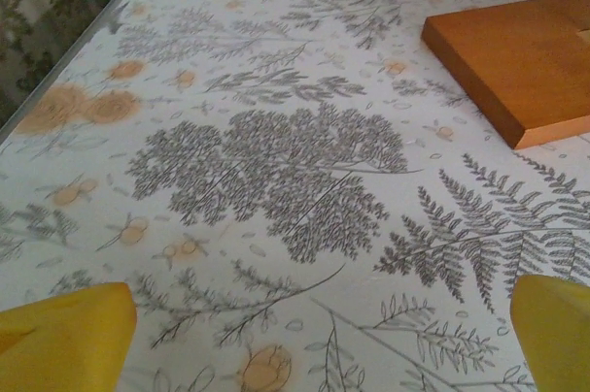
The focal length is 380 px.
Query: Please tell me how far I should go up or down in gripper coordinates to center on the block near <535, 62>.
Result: Shift 0.022 metres up.
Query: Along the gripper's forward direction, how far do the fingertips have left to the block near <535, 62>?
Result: Roughly 0.178 metres ahead of the tips.
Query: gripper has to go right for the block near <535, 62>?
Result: yes
